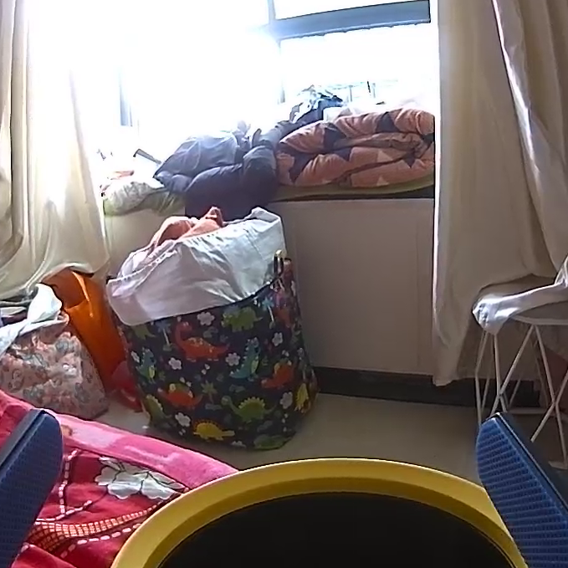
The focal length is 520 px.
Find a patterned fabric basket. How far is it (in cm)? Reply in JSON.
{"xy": [224, 373], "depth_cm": 129.8}
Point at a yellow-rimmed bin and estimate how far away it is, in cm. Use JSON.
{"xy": [355, 565], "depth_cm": 36.0}
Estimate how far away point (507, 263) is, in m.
1.225
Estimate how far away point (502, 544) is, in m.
0.280
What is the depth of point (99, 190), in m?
1.902
